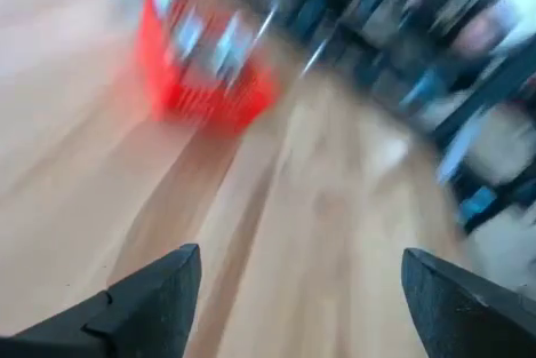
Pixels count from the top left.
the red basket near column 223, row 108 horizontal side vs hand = left
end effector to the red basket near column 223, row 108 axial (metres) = 0.266
